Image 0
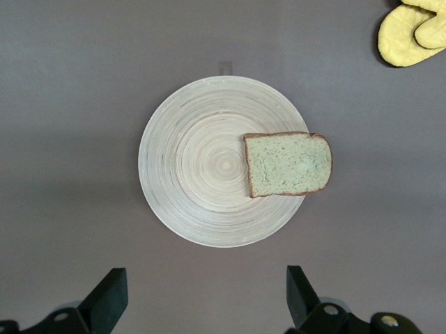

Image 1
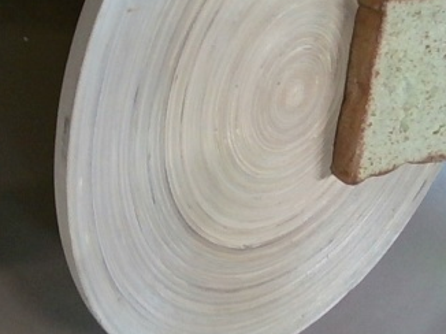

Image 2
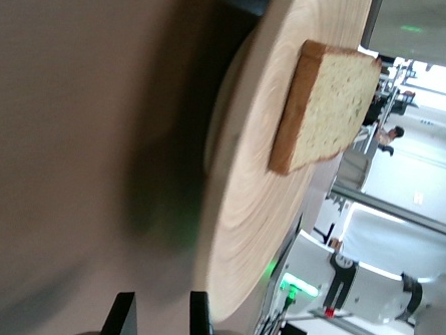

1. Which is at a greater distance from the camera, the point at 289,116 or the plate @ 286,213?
the plate @ 286,213
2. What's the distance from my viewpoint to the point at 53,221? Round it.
around 14 centimetres
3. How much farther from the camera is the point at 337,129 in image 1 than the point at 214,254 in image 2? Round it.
13 centimetres
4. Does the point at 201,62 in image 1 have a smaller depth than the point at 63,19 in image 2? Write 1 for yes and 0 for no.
0
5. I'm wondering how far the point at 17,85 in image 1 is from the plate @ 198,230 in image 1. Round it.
around 12 centimetres
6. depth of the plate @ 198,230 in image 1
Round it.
around 26 centimetres
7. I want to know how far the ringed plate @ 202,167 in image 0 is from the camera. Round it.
around 49 centimetres
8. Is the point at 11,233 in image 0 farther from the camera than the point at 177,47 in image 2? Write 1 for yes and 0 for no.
1
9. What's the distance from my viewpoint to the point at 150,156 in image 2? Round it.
around 19 centimetres
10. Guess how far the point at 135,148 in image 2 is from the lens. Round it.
around 18 centimetres
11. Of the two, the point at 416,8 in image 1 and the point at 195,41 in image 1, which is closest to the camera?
the point at 195,41 in image 1
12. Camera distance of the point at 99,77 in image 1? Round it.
around 17 centimetres
